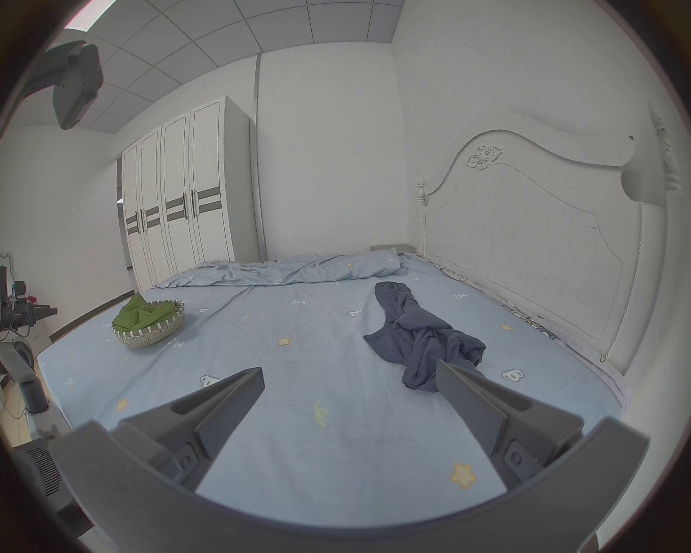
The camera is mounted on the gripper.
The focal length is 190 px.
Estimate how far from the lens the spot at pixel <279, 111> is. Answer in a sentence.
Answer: The spot at pixel <279, 111> lies at roughly 150.1 cm from the camera.
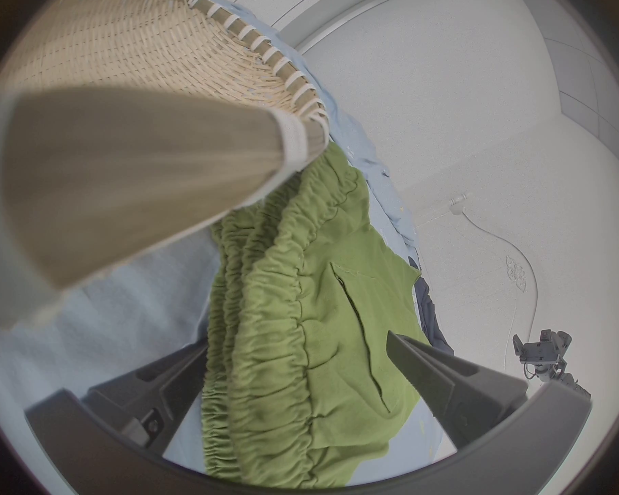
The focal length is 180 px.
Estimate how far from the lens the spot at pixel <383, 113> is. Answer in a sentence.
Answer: The spot at pixel <383, 113> lies at roughly 117.0 cm from the camera.
